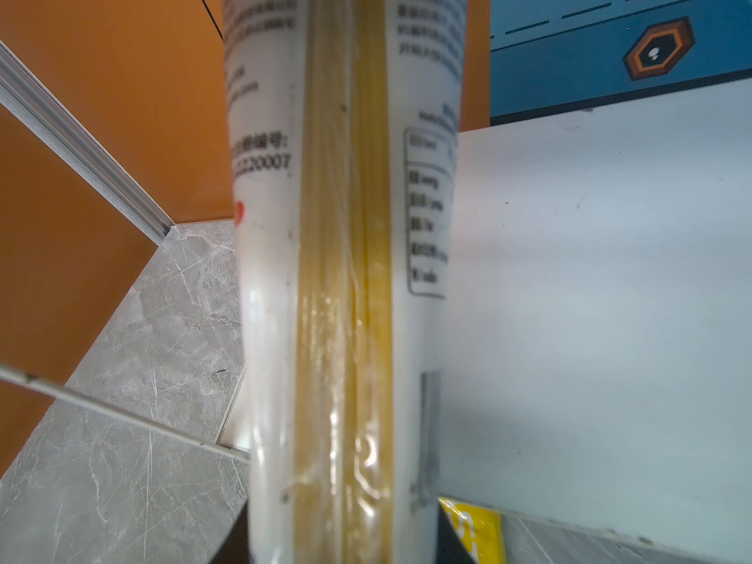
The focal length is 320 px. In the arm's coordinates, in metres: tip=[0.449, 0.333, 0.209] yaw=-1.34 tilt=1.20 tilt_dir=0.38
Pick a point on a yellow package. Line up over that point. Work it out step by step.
Yellow package: at (476, 523)
Going straight down, the gripper lands at: (376, 475)
Error right in the picture ≈ 0.026 m
Error up in the picture ≈ -0.002 m
Picture right, in the arm's axes = (cos(yaw), sin(yaw)) = (cos(-1.34), sin(-1.34)) = (0.229, -0.973)
Picture up, in the arm's axes = (-sin(yaw), cos(yaw)) = (0.973, 0.229)
Move = error right × picture right + error up × picture up = 0.026 × (0.229, -0.973) + (-0.002) × (0.973, 0.229) = (0.004, -0.026) m
New position = tip + move = (0.449, 0.333) + (0.004, -0.026) = (0.453, 0.307) m
Length of the move = √(0.004² + (-0.026)²) = 0.026 m
Lined up before the move (within 0.02 m)? 0.026 ≥ 0.02, so no
